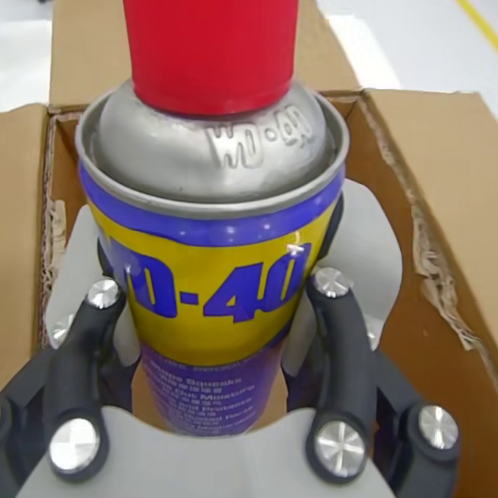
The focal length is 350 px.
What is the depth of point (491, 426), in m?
0.179
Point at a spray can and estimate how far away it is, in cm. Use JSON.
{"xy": [213, 166], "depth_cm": 6.8}
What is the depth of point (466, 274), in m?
0.199
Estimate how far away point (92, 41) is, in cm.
25.7
